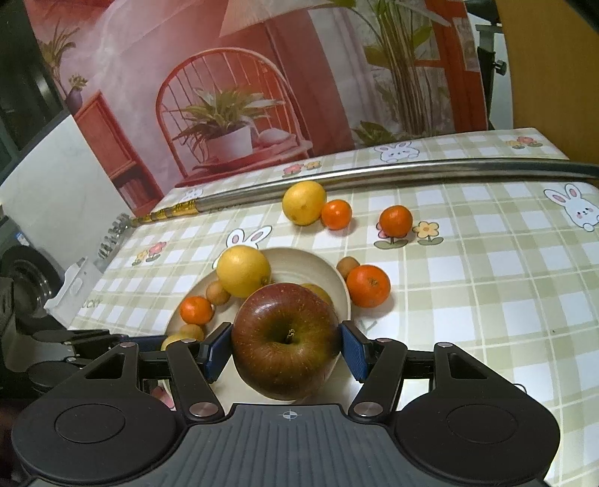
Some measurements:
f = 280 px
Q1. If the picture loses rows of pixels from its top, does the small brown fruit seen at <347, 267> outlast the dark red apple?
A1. no

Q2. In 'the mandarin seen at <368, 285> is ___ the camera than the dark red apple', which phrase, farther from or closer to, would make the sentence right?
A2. farther from

